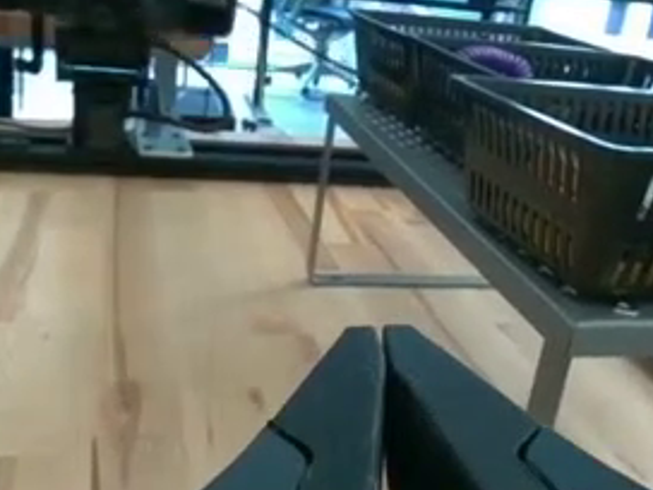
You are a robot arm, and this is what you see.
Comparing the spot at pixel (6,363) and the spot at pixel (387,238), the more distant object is the spot at pixel (387,238).
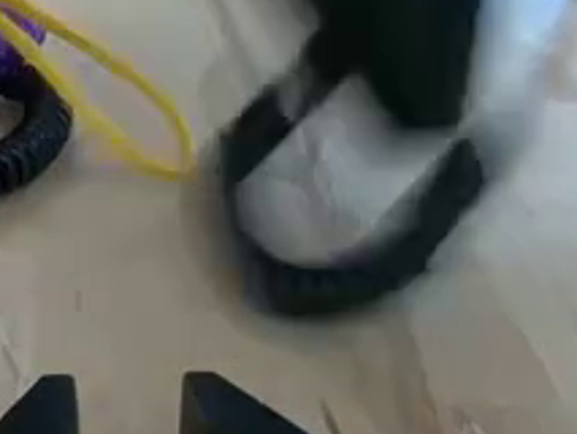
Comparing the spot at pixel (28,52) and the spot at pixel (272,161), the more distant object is the spot at pixel (272,161).
